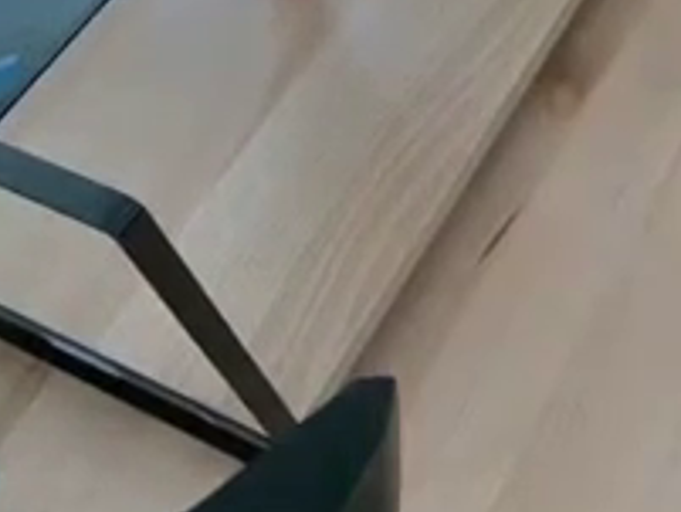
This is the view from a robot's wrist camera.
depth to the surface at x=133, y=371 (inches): 16.0
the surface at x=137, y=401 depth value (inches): 17.7
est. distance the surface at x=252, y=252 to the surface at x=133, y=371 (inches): 2.4
